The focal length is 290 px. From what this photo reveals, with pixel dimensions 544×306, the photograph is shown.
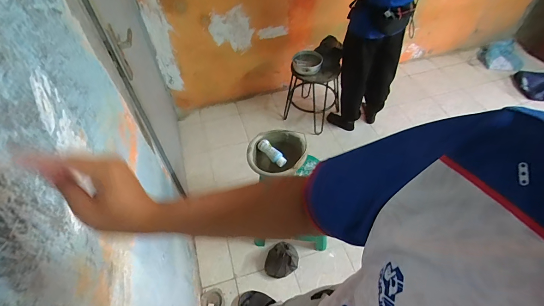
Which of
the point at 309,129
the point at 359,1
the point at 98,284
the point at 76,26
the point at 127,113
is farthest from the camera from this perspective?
the point at 309,129

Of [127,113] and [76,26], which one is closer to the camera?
[76,26]

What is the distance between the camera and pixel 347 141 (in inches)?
79.10

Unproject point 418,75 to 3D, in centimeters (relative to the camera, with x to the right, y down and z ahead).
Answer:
(116.3, -61.4, 232.5)

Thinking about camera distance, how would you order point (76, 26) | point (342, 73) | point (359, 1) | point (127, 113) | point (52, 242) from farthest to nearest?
point (342, 73), point (359, 1), point (127, 113), point (76, 26), point (52, 242)

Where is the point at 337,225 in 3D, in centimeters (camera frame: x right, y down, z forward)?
(8.3, 9.2, 37.2)

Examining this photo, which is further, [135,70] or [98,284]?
[135,70]

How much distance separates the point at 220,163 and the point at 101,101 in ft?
3.769

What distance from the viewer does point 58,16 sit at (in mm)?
693

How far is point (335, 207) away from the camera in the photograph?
37.6 centimetres

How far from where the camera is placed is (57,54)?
0.638 meters

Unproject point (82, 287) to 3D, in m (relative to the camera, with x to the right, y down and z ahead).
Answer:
(-0.340, 0.241, 0.527)

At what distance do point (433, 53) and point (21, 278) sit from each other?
2707 mm

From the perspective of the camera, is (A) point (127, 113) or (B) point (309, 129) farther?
(B) point (309, 129)

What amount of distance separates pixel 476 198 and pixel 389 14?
1.442 metres

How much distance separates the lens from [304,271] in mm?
1530

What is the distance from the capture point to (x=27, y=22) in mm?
550

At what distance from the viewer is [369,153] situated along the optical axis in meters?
0.339

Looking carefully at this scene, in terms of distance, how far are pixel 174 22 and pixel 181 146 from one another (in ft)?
3.061

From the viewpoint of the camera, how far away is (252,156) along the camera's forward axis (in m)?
1.245

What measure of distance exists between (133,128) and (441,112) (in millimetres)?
2050

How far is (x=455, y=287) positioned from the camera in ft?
0.635

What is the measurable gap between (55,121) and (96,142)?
0.531ft
